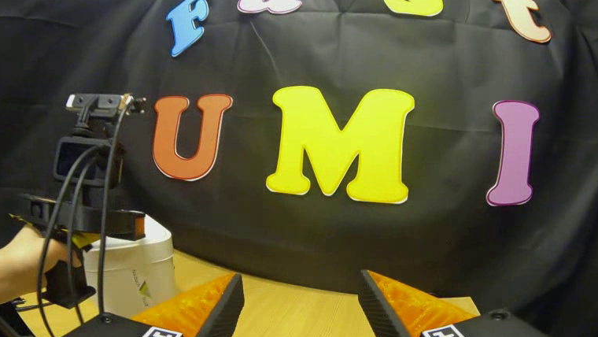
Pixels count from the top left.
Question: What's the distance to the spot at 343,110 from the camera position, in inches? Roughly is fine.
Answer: About 26 in.

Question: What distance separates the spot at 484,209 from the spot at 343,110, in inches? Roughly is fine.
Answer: About 21 in.

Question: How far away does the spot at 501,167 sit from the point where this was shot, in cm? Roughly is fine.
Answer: About 54 cm.

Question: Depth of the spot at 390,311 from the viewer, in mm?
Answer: About 97 mm.

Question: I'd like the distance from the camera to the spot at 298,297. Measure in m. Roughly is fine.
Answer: About 0.71 m.

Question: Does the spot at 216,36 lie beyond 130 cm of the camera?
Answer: No.

